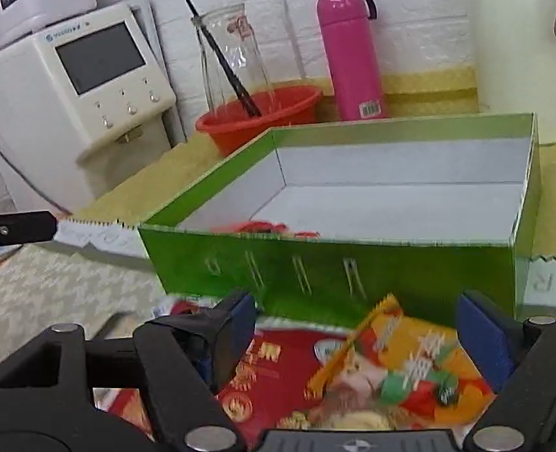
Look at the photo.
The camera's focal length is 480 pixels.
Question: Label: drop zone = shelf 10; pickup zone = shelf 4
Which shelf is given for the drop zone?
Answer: Shelf 10

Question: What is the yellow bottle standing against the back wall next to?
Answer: The bottle is pink, not yellow; it's next to a red bowl.

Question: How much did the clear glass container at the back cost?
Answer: Can't tell from the photo.

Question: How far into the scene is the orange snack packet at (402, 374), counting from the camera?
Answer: 23.7 centimeters

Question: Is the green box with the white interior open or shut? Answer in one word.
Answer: Open

